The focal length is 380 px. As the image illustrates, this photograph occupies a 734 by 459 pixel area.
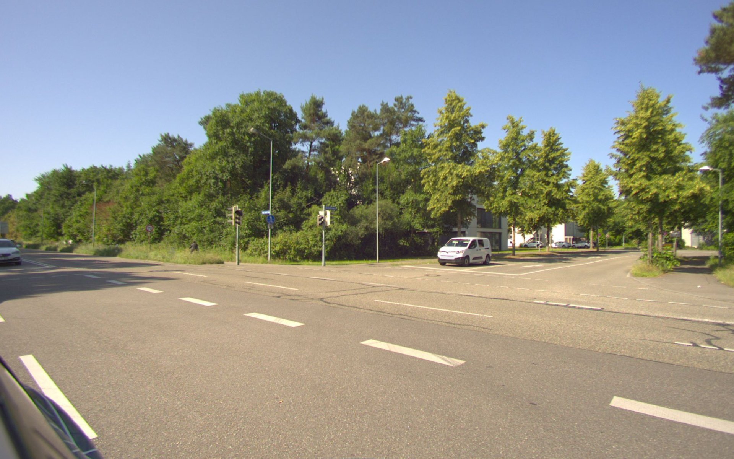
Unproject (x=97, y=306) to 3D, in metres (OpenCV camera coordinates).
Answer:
(-5.66, 1.63, 8.18)

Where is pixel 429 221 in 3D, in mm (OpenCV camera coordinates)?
(5894, -590, 32773)

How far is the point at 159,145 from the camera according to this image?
1855 inches

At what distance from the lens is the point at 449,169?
28.1m

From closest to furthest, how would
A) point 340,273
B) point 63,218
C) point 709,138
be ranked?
point 340,273, point 709,138, point 63,218

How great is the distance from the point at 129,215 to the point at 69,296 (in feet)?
147

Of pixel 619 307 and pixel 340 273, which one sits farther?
pixel 340 273

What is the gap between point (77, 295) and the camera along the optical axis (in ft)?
33.0

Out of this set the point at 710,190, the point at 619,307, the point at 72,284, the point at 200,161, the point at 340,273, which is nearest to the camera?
the point at 619,307

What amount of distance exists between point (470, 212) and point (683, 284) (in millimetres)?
16553

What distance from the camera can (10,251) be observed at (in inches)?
806

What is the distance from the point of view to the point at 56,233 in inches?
2940

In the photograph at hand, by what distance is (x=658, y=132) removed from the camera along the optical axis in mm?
23036

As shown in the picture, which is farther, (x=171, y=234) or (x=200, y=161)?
(x=171, y=234)

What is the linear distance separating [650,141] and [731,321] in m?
19.8

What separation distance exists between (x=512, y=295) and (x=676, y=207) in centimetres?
1675

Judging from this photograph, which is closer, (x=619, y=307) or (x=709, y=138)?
(x=619, y=307)

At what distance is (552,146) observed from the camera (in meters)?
45.7

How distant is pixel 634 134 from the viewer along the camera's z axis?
22.6 metres

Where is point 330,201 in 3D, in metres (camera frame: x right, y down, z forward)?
(-2.78, -2.31, 34.18)

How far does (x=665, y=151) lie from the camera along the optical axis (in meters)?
23.0

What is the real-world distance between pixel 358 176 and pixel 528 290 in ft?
122

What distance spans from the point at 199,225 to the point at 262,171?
24.5ft
